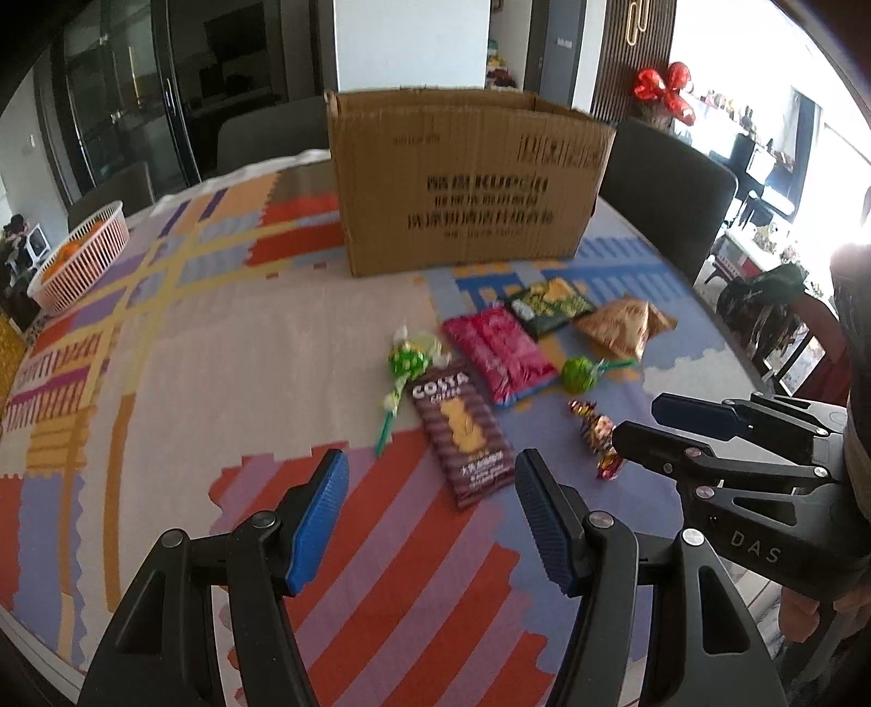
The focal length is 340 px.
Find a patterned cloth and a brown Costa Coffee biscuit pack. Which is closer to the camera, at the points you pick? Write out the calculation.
Patterned cloth: pixel (197, 384), depth ≈ 21.8 cm
Brown Costa Coffee biscuit pack: pixel (473, 450), depth ≈ 18.7 cm
Comparison: 18.7 < 21.8
Answer: brown Costa Coffee biscuit pack
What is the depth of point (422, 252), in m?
0.276
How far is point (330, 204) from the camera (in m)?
0.378
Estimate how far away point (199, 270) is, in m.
0.305
